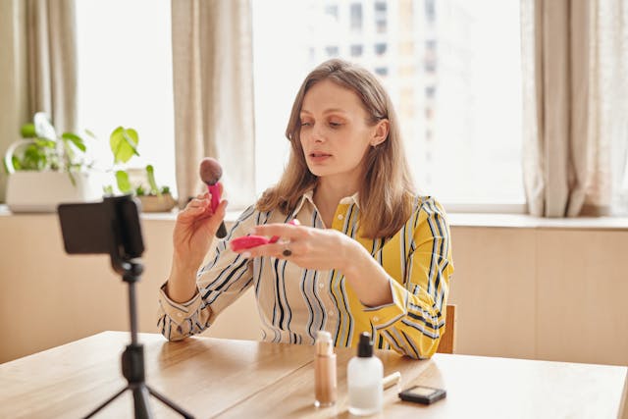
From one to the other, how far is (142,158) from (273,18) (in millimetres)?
891

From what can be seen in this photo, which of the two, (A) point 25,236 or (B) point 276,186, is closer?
(B) point 276,186

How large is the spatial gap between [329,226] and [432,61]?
1.35 metres

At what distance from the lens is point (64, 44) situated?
141 inches

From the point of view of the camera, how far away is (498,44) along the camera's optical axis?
292cm

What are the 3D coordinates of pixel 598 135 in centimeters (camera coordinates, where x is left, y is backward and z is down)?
(-97, -262, -25)

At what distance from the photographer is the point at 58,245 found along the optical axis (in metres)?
3.22

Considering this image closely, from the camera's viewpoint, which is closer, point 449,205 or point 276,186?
point 276,186

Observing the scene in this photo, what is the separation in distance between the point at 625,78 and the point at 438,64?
2.36 ft

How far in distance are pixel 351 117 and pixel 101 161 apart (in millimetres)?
2119

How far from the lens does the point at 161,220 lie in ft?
9.95

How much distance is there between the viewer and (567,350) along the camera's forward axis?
8.01 feet

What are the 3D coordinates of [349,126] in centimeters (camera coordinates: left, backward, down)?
(-8, -182, -20)

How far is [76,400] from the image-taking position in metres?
1.29

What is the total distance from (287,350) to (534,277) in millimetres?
1182

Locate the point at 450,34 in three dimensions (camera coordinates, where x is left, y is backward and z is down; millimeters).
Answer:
(-536, -2998, -684)

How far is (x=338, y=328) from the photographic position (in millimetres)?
1773

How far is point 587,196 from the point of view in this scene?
2.69 meters

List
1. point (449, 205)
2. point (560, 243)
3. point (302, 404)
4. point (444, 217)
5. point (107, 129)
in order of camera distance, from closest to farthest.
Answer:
1. point (302, 404)
2. point (444, 217)
3. point (560, 243)
4. point (449, 205)
5. point (107, 129)

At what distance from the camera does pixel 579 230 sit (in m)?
2.41

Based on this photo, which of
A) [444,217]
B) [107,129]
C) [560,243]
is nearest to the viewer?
[444,217]

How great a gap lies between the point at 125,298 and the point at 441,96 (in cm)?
150

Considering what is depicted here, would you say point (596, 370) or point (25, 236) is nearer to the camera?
point (596, 370)
